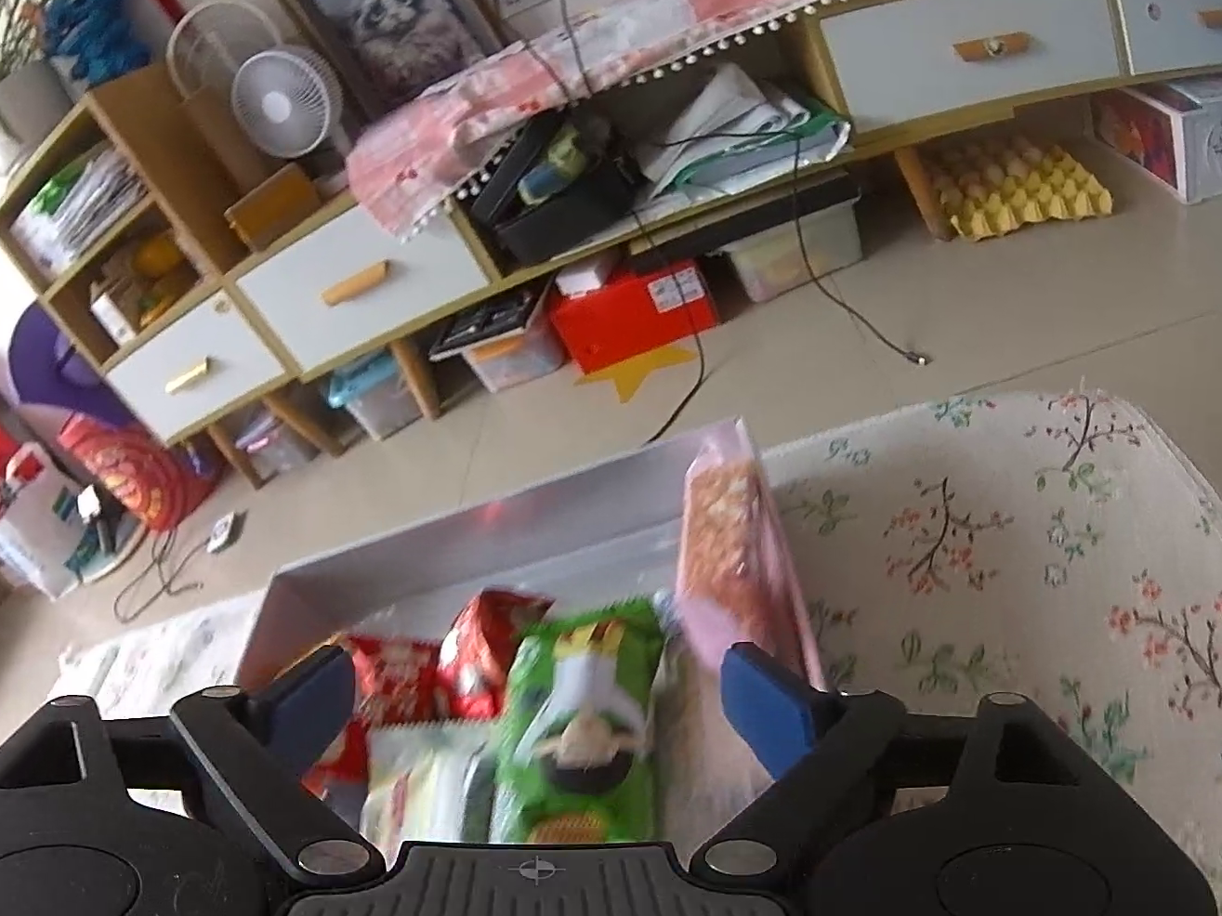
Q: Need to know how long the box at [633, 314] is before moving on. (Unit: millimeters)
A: around 224 mm
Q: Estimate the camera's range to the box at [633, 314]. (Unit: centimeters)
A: around 96 cm
